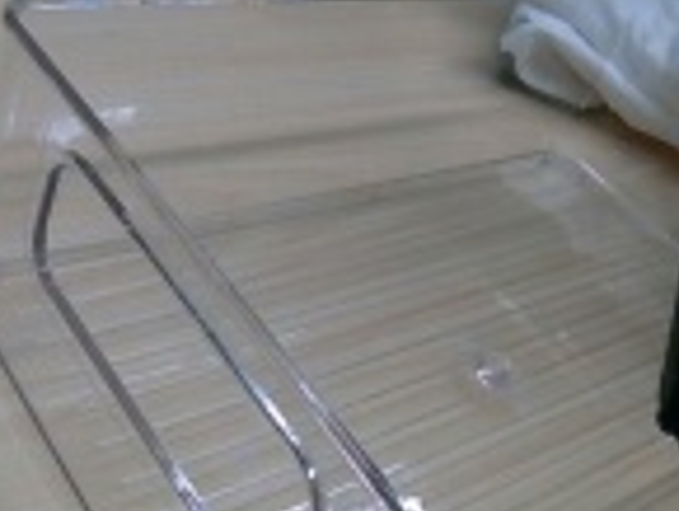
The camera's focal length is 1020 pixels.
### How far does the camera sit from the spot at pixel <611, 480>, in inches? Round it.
~11 inches

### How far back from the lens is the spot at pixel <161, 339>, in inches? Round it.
~10 inches

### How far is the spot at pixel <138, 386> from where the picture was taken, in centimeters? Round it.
~24 centimeters

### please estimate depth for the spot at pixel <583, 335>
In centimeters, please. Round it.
~33 centimeters

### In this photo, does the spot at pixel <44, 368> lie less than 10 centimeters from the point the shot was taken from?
no

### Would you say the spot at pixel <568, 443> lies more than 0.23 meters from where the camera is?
yes

